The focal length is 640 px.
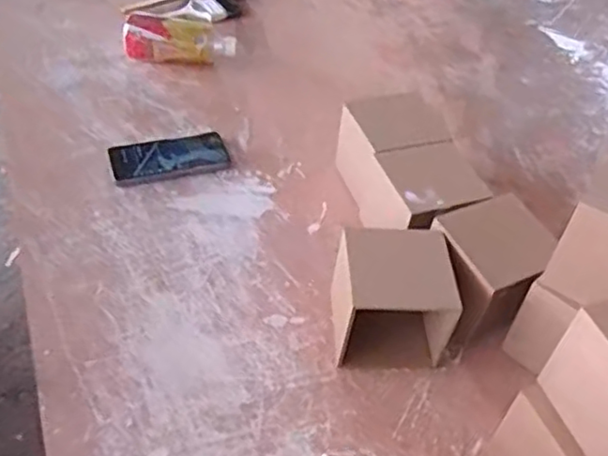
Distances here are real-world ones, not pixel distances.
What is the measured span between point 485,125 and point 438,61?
0.19 m

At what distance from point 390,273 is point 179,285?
262mm

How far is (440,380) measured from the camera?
2.323 feet

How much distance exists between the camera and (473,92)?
1097 millimetres

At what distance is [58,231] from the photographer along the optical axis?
2.663 feet

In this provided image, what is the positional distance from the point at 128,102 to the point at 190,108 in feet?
0.30

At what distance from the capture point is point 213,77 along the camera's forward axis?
1.07 meters

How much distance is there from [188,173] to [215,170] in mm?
38

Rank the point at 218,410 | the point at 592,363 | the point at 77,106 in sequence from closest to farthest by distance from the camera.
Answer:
1. the point at 592,363
2. the point at 218,410
3. the point at 77,106

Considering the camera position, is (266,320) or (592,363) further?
(266,320)

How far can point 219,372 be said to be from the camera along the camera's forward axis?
0.69m

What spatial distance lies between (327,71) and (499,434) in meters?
0.69

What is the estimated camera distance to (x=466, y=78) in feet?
3.70

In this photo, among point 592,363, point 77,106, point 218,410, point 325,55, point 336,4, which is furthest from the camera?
point 336,4

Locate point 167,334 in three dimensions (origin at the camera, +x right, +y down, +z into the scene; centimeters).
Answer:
(-15.2, 11.9, 71.8)

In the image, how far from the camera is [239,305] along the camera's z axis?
0.76 meters

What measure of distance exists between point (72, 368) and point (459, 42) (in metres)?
0.90

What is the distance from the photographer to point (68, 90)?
1063 mm

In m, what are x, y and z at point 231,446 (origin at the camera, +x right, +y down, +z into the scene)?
(-0.071, 0.214, 0.633)

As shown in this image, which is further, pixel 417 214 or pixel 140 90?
pixel 140 90

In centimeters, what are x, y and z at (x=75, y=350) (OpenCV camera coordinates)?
(-24.6, 13.2, 69.4)

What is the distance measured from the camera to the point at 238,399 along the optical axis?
2.192ft

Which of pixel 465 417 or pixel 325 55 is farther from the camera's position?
pixel 325 55
